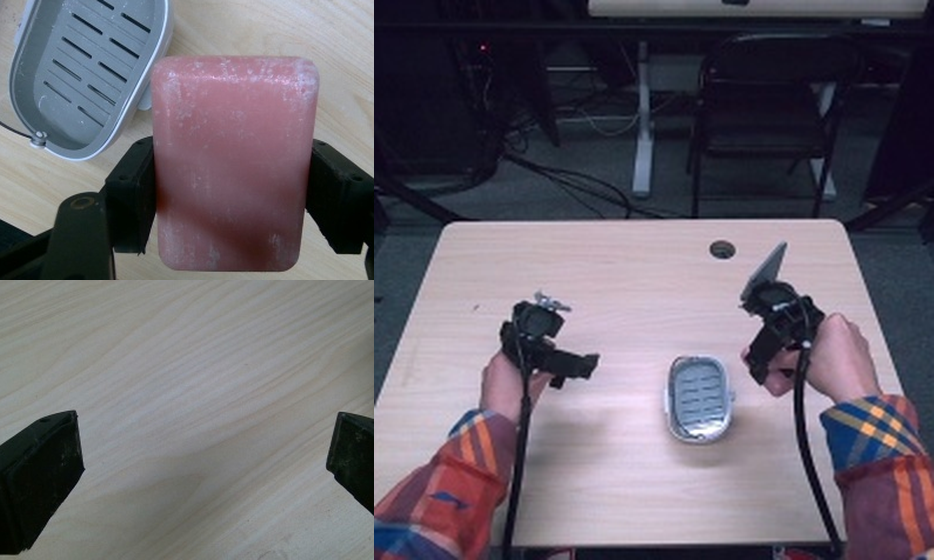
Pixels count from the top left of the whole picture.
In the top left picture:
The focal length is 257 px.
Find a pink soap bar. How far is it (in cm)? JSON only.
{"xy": [234, 156], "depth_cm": 7.9}
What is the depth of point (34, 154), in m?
0.22
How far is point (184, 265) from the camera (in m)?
0.09
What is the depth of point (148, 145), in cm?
9.2
